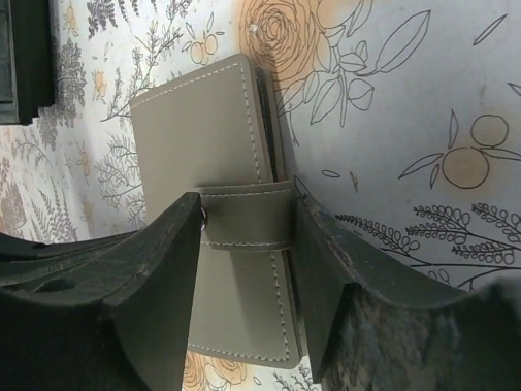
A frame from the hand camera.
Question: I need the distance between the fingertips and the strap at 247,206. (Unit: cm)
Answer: 0.4 cm

